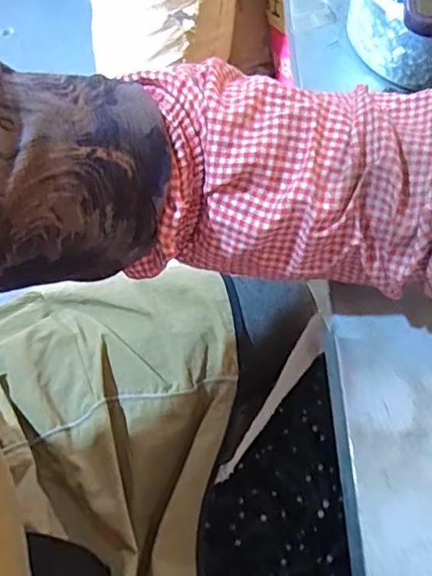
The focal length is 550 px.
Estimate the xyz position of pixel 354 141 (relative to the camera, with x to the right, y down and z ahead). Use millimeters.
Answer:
(67, -72, 256)

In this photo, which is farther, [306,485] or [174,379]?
[306,485]

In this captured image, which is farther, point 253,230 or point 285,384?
point 285,384

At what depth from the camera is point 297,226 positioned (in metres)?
0.27

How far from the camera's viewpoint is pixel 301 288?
53.9 centimetres

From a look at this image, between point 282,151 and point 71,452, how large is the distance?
321 millimetres

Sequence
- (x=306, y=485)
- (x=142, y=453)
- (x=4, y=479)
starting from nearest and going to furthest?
(x=4, y=479) < (x=142, y=453) < (x=306, y=485)

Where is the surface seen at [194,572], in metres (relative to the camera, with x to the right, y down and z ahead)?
(-0.016, 0.225, 0.475)

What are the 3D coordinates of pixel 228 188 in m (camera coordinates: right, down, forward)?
(0.006, -0.049, 0.266)

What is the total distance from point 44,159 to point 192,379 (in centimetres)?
32.5

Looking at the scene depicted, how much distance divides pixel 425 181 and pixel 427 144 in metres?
0.02

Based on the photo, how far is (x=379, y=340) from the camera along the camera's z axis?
324mm

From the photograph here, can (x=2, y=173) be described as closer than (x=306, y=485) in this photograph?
Yes

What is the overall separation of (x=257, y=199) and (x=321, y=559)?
1.645 feet

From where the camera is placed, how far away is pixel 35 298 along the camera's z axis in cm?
56.2

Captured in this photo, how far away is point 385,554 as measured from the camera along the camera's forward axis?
283 millimetres

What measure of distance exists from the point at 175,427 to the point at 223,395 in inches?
1.93

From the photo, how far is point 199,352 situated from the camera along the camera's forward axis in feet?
1.67

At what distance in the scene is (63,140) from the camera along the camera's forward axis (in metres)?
0.22

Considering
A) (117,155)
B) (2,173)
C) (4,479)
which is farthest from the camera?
(4,479)

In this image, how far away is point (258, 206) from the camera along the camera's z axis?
0.27 m

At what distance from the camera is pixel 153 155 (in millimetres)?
245
